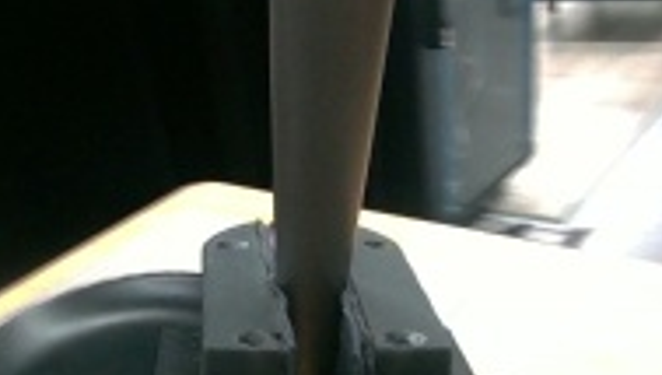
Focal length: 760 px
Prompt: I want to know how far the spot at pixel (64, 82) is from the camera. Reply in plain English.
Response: The image puts the spot at pixel (64, 82) at a depth of 1.32 m.

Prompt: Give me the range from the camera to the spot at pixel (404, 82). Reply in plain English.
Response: The spot at pixel (404, 82) is at a depth of 1.53 m.

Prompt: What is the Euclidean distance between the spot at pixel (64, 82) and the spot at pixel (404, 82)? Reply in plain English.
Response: As the crow flies, the spot at pixel (64, 82) to the spot at pixel (404, 82) is 0.65 m.

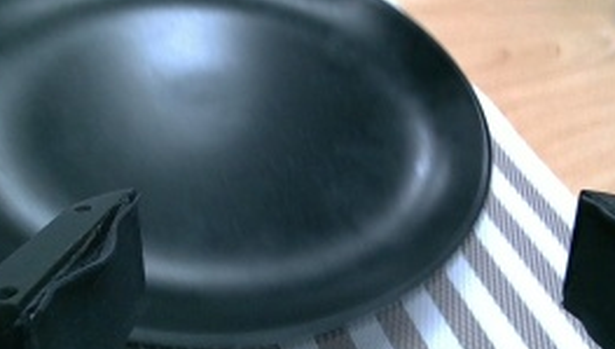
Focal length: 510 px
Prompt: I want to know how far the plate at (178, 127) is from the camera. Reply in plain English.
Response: The image puts the plate at (178, 127) at a depth of 0.20 m.

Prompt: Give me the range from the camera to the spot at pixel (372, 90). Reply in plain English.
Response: The spot at pixel (372, 90) is at a depth of 0.23 m.

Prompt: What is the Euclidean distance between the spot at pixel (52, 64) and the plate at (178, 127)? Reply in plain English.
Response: As the crow flies, the spot at pixel (52, 64) to the plate at (178, 127) is 0.06 m.

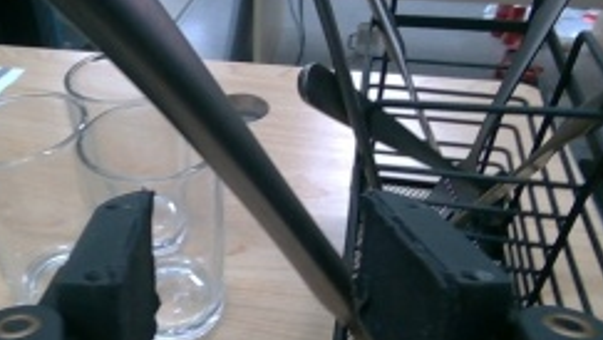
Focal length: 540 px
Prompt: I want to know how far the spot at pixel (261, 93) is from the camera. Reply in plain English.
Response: The image puts the spot at pixel (261, 93) at a depth of 0.48 m.

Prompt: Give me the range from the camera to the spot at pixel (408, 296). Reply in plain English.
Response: The spot at pixel (408, 296) is at a depth of 0.09 m.

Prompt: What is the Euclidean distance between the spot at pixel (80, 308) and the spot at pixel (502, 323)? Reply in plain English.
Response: As the crow flies, the spot at pixel (80, 308) to the spot at pixel (502, 323) is 0.06 m.

